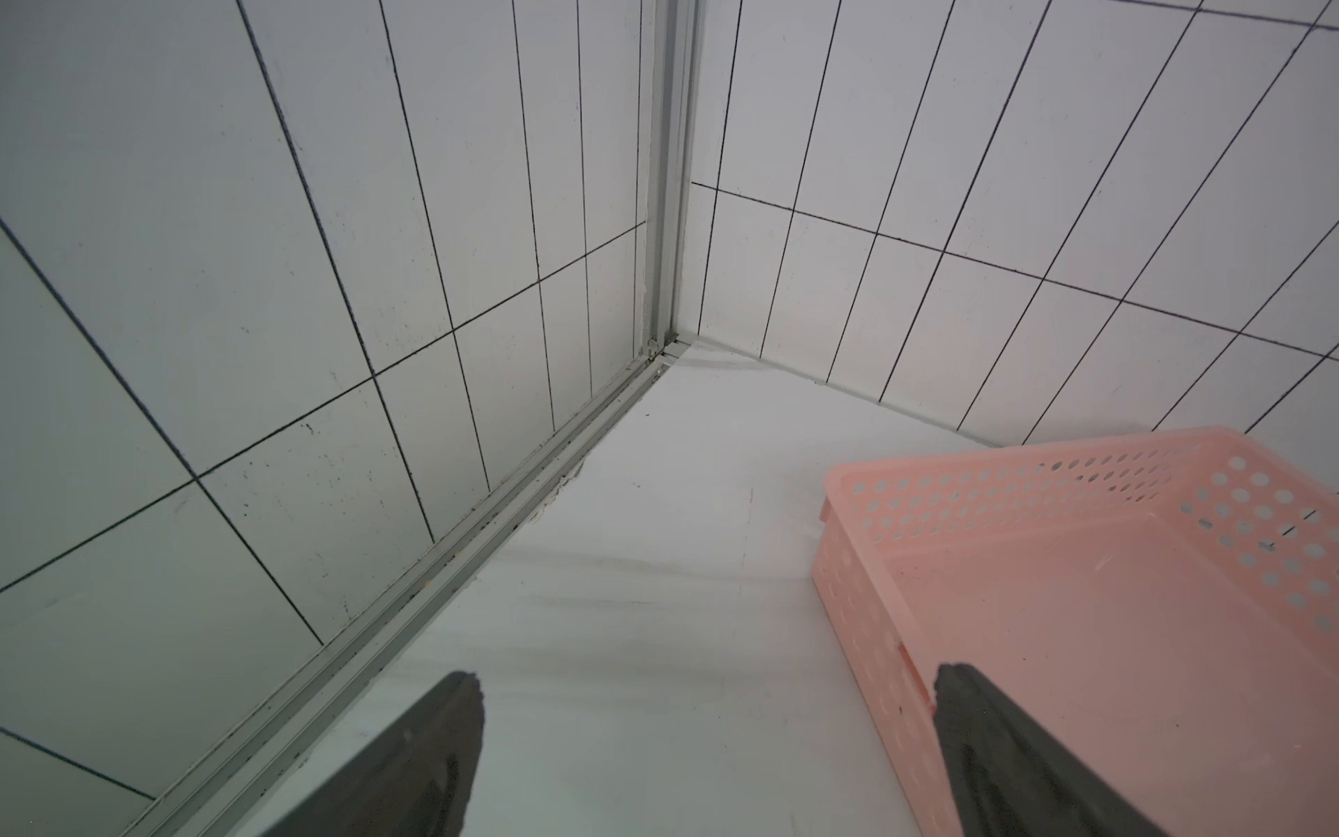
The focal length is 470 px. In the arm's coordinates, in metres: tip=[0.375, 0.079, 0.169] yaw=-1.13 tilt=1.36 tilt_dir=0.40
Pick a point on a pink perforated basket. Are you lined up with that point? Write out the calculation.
Pink perforated basket: pixel (869, 616)
Going straight down, the gripper lands: below the image
Gap right in the image ~ 0.116 m
Gap up in the image ~ 0.081 m
Image right, in the arm's axes = (cos(yaw), sin(yaw)) = (cos(-1.13), sin(-1.13)) = (0.427, -0.904)
Image up, in the arm's axes = (-sin(yaw), cos(yaw)) = (0.904, 0.427)
Move = gap right * image right + gap up * image up = 0.116 * (0.427, -0.904) + 0.081 * (0.904, 0.427) = (0.123, -0.070) m
Target = tip + move = (0.375, 0.079) + (0.123, -0.070) = (0.498, 0.009) m
Length of the move = sqrt(0.123**2 + (-0.070)**2) = 0.142 m
Lined up (within 0.02 m)? 0.142 >= 0.02, so no
